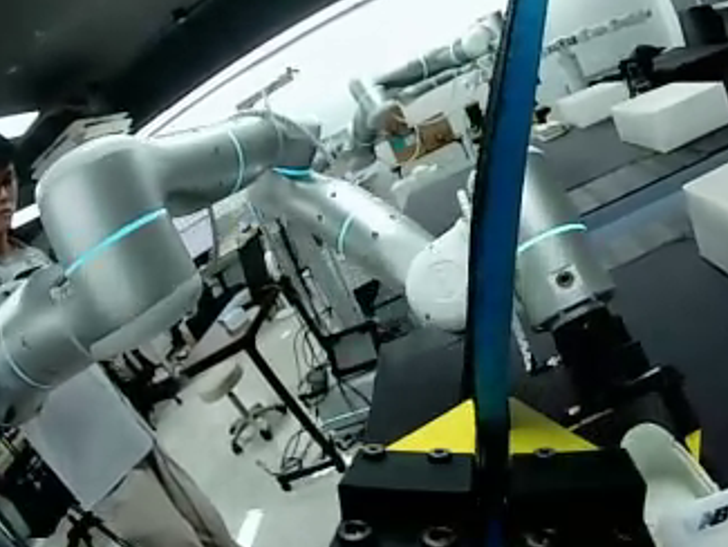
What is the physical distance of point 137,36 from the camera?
13.892ft

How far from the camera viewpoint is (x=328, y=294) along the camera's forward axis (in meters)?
2.316

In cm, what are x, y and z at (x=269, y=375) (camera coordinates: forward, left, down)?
(188.2, 39.8, 41.3)

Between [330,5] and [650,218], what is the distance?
4.310 m

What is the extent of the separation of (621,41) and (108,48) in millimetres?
5214

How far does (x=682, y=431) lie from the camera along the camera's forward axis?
0.362 m

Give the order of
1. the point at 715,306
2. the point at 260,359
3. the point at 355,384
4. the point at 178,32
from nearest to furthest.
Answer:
the point at 715,306, the point at 260,359, the point at 355,384, the point at 178,32

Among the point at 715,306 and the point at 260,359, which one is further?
the point at 260,359

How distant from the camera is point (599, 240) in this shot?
3.135 feet

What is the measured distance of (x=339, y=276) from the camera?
2.297 m

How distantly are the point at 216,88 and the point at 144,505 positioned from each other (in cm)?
467.2

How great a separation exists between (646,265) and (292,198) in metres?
0.636

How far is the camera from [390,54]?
4.344m

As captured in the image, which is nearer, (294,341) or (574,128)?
(574,128)

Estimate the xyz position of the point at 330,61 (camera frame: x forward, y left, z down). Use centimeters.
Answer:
(448.5, 43.4, -212.2)

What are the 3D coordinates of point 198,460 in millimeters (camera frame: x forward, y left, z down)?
(2881, 1182, 1244)

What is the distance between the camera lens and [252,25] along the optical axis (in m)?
4.467

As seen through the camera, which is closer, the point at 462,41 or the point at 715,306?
the point at 715,306

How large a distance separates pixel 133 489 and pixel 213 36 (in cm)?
479.3

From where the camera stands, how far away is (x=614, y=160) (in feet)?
4.590

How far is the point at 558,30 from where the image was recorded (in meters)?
3.843

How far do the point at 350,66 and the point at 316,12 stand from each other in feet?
2.253

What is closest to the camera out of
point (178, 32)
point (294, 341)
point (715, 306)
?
point (715, 306)
